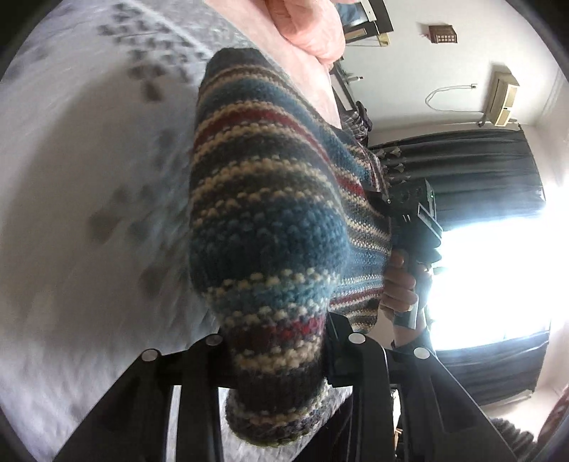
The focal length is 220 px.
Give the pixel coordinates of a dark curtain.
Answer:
[479, 166]

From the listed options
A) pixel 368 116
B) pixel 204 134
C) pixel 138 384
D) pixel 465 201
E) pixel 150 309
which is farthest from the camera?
pixel 368 116

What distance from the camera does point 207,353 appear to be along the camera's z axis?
69 mm

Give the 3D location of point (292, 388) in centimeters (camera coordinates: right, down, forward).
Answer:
(0.3, 5.3, 6.7)

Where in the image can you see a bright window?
[498,277]

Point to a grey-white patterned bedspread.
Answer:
(89, 213)

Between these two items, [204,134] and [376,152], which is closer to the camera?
[204,134]

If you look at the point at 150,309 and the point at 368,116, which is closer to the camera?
the point at 150,309

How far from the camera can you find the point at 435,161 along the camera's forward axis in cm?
192.2

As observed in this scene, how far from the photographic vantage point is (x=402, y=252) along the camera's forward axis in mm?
239

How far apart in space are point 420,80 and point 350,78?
752 millimetres

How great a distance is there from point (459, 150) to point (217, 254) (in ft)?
9.382

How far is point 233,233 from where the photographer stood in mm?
67

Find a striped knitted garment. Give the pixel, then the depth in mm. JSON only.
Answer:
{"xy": [270, 198], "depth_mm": 69}

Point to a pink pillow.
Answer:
[305,28]

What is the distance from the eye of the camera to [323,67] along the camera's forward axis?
76.4cm

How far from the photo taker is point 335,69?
1.140 metres

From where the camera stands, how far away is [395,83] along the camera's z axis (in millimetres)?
1500

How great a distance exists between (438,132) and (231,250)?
2950mm

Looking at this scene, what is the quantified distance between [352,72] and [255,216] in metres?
2.147

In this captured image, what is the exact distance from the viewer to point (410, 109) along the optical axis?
181.0 centimetres

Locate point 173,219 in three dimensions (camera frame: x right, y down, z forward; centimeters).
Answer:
(-8.6, -1.7, 15.2)
